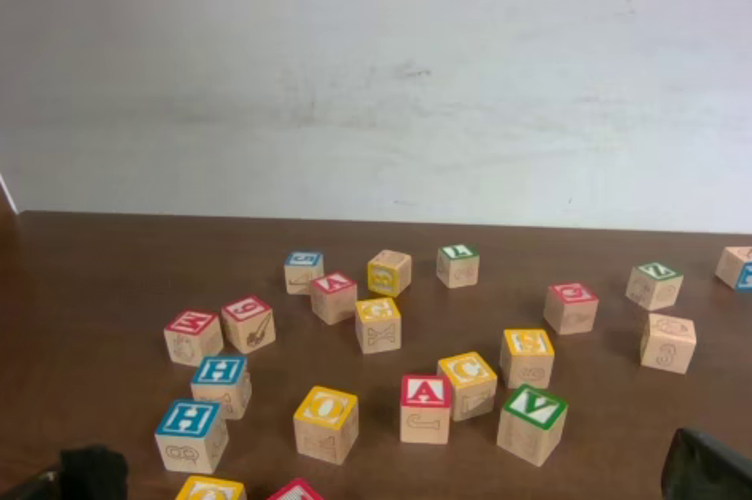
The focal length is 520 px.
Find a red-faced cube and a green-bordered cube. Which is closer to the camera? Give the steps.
Red-faced cube: at (195, 343), depth ≈ 38.1 cm
Green-bordered cube: at (534, 411), depth ≈ 30.3 cm
Comparison: 30.3 < 38.1
Answer: green-bordered cube
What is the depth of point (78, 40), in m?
0.564
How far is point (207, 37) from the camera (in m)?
0.547
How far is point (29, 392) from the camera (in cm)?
36.9
